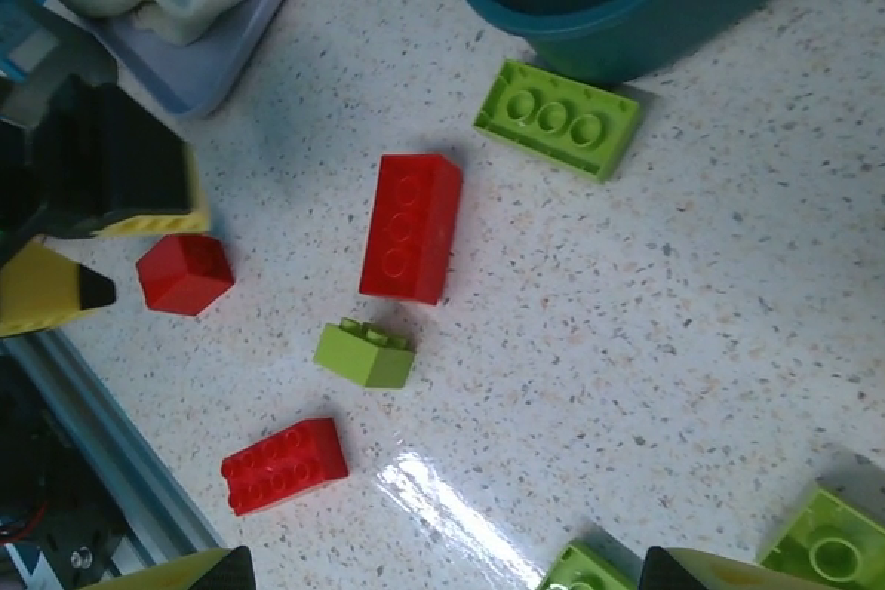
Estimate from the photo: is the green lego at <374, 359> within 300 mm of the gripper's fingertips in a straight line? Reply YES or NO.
YES
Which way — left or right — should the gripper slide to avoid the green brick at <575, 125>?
left
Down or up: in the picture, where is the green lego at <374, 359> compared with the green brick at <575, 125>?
down
